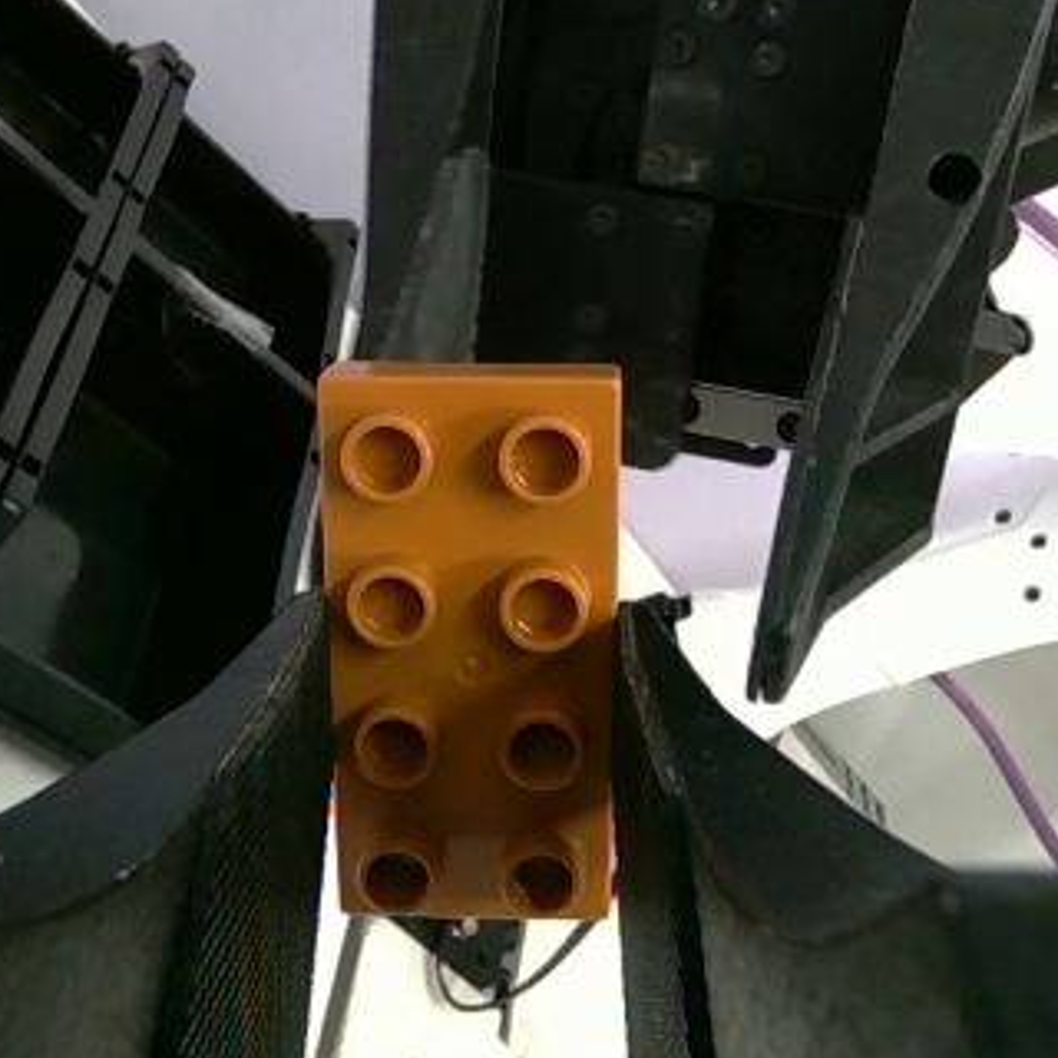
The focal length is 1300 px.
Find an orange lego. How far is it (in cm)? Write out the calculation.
Pixel: (471, 517)
Edges: (471, 368), (471, 917)
Apparent size = 917 - 368 = 549 px
True size ≈ 6.0 cm
Distance = focal length * true size / apparent size = 1300 * 6.0 / 549 = 14.2 cm
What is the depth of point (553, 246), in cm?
22.6
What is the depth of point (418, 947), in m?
0.57
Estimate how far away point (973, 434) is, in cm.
39.1
